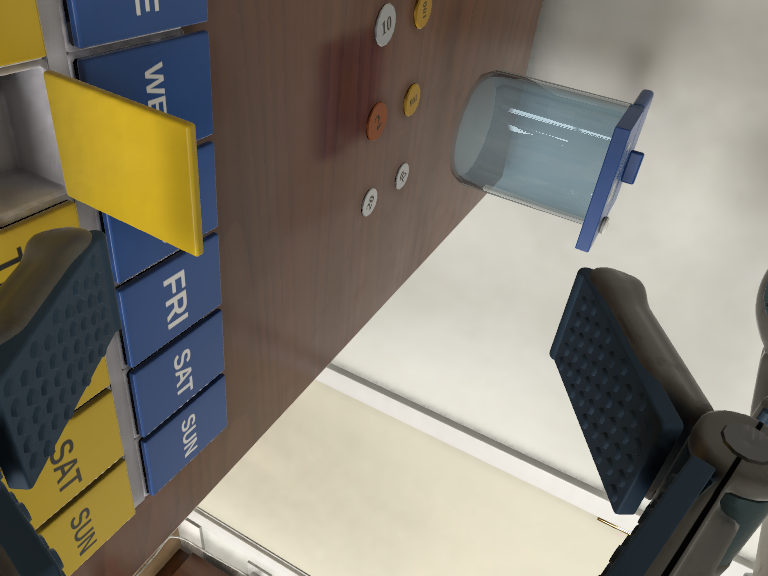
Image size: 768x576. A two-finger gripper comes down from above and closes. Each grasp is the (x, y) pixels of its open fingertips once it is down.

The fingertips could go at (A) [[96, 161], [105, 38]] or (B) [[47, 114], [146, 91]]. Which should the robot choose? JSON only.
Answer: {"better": "B", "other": "finger_hits_object"}

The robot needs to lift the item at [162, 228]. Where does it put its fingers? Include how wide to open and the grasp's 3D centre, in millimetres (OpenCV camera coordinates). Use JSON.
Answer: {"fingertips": [[81, 27], [131, 262]], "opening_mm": 68, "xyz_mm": [-73, -34, 168]}

